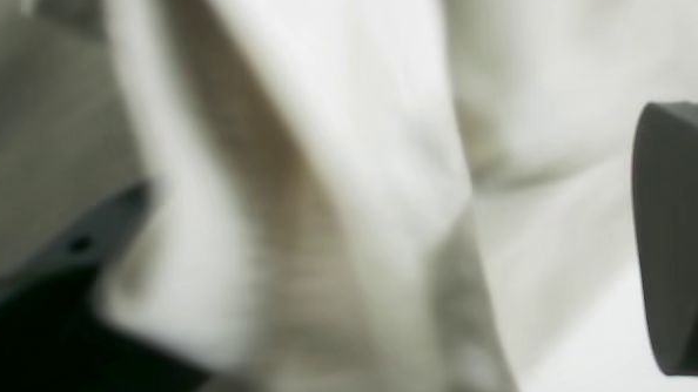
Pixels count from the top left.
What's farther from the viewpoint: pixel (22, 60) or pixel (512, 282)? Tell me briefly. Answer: Pixel (512, 282) is farther.
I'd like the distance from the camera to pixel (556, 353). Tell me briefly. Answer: Maybe 18.4 cm.
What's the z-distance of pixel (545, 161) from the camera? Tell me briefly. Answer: Roughly 16.2 cm.
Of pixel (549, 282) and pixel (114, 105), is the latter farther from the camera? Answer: Nope.
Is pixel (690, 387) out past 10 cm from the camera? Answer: Yep.
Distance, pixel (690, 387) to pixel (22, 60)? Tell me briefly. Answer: Close to 20.8 cm.
